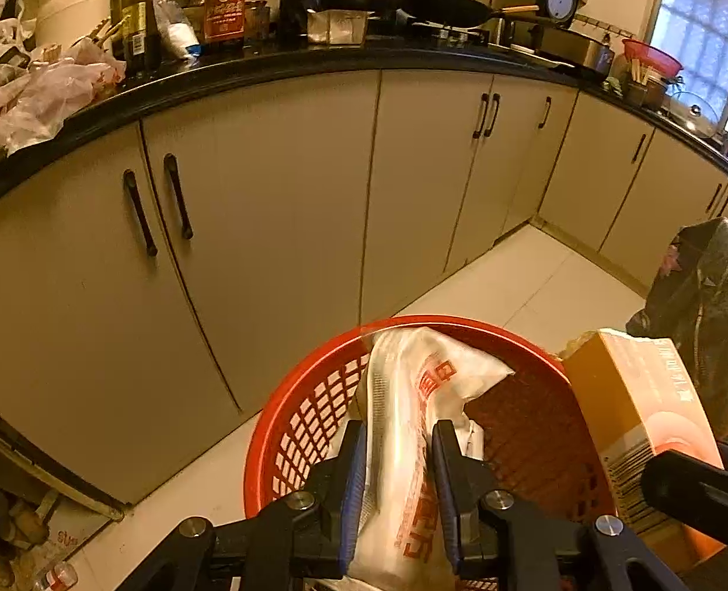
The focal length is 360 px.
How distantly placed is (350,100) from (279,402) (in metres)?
0.515

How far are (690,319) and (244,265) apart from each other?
657 millimetres

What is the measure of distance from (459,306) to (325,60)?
92.1cm

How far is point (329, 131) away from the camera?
0.542 meters

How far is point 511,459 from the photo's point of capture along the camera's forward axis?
236 millimetres

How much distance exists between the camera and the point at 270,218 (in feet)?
1.848

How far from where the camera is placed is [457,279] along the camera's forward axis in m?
1.284

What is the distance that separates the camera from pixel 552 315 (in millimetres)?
1188

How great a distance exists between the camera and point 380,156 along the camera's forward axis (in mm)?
660

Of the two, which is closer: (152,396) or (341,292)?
(152,396)

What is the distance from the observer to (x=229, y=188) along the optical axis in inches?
18.81

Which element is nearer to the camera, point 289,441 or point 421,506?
point 421,506

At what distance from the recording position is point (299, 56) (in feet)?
1.364

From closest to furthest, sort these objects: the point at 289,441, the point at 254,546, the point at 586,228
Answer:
the point at 254,546 < the point at 289,441 < the point at 586,228

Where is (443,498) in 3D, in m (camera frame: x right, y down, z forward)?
(0.019, 0.051, 0.079)

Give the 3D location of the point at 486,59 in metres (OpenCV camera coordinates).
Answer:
(0.263, -0.565, 0.673)

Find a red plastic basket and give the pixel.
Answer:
(309, 416)

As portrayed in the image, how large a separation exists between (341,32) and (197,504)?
1004 mm

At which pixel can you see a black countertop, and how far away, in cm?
(263, 66), 39.0 cm
